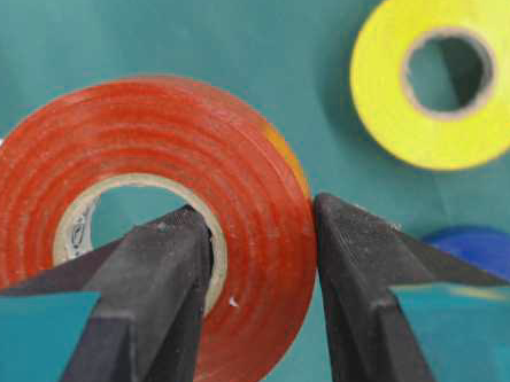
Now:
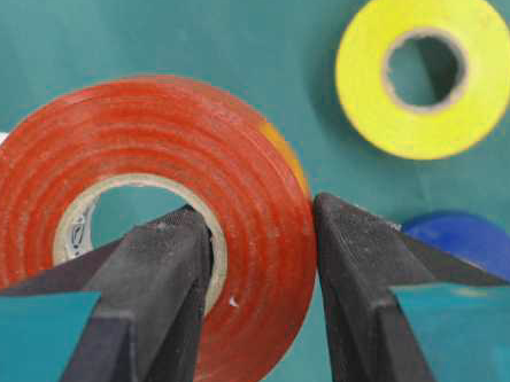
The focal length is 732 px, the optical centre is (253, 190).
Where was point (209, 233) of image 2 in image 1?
moved
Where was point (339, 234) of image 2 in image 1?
on the gripper
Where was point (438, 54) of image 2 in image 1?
[462, 55]
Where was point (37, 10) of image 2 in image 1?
[29, 6]
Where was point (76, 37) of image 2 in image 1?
[70, 35]
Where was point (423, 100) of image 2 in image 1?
[444, 105]
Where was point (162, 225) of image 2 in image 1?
on the gripper
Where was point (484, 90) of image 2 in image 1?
out of view
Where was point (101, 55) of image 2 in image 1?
[97, 54]
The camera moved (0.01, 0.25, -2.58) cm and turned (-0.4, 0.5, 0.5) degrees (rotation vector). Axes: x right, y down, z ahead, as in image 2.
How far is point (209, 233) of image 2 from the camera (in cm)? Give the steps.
Same point in image 1: it moved, so can't triangulate
Depth ≈ 15.1 cm
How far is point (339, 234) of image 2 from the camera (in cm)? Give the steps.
Same point in image 1: it moves with the camera, so can't triangulate
Depth ≈ 12.5 cm
